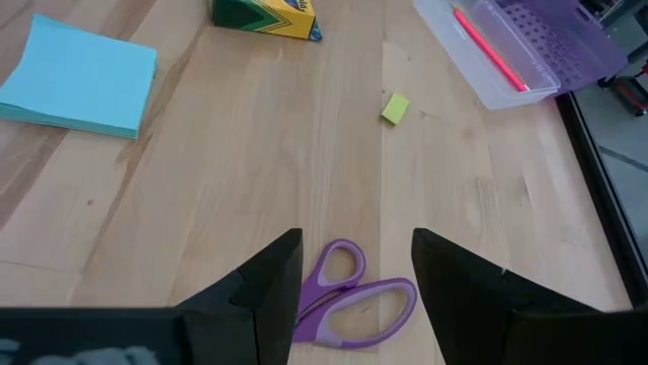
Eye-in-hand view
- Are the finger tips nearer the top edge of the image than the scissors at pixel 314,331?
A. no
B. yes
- B. yes
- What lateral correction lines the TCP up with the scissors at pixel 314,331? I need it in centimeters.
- 1.8 centimeters to the left
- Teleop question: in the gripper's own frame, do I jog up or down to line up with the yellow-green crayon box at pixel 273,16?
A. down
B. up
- B. up
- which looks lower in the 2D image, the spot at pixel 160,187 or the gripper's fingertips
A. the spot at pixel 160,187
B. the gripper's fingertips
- B. the gripper's fingertips
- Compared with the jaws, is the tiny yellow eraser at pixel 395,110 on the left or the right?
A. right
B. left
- A. right
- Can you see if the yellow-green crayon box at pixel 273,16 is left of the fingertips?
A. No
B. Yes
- B. Yes
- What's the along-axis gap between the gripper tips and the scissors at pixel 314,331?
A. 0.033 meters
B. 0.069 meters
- B. 0.069 meters
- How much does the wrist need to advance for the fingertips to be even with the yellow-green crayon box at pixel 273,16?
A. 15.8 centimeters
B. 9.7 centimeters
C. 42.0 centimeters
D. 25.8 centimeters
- D. 25.8 centimeters
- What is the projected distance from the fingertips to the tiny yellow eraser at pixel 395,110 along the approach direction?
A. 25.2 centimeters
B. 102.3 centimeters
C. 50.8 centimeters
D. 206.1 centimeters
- A. 25.2 centimeters
